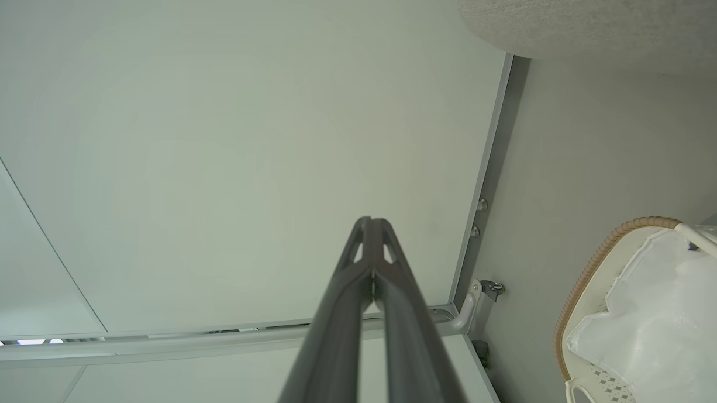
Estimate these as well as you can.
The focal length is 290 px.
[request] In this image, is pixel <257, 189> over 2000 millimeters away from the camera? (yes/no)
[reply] No
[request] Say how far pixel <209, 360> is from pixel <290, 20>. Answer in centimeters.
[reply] 94.4 centimeters
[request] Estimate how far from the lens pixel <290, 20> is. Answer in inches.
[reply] 23.8 inches
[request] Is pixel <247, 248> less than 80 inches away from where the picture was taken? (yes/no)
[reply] Yes
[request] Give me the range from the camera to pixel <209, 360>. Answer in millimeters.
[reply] 836 millimeters
